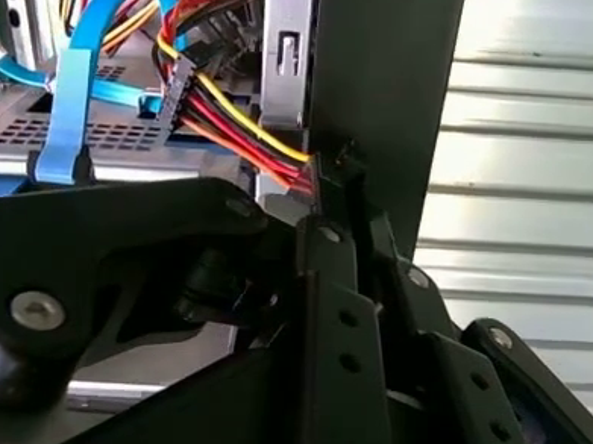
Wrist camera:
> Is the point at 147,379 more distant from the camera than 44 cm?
no
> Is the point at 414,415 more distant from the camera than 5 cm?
yes
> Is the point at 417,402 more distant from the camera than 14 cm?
no
